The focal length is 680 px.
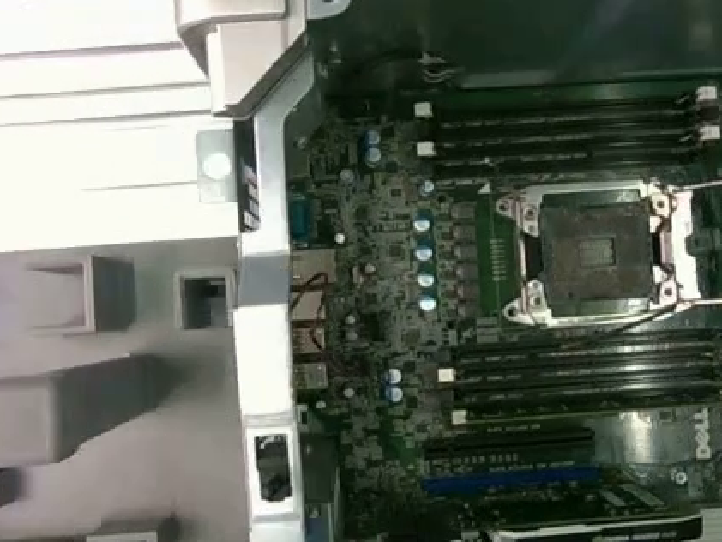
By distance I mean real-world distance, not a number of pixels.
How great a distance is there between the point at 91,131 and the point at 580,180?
0.269 metres

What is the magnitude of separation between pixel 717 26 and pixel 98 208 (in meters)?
0.323

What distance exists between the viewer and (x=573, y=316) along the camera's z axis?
0.355 metres

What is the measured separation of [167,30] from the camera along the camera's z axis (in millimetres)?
383

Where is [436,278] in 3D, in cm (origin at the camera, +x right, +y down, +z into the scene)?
(4.0, 0.4, 35.6)

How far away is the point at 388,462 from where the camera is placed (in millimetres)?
353

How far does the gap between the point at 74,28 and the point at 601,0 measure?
285 mm

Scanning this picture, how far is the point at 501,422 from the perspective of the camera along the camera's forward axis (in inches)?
13.89

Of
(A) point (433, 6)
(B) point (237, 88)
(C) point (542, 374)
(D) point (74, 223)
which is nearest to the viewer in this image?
(B) point (237, 88)

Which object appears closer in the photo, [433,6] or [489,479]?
[433,6]

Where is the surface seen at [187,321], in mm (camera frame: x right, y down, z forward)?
(-86, 25, 337)

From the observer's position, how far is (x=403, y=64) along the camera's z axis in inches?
12.64

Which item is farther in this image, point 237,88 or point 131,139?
point 131,139

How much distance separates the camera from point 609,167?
1.179ft

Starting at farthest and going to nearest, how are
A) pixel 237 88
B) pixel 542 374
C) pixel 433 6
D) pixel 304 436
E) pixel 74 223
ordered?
pixel 74 223, pixel 542 374, pixel 304 436, pixel 433 6, pixel 237 88

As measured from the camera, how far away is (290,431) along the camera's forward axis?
205mm

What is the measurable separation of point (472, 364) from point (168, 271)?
171mm

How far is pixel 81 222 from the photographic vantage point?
0.377m

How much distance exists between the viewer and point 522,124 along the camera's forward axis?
1.184 feet

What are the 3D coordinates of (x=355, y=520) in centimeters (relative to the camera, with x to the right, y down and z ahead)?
(-0.3, 13.0, 35.1)

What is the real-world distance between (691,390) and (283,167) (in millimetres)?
255

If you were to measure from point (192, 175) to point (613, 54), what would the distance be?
0.746 ft

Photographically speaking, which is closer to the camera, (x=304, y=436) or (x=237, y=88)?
(x=237, y=88)
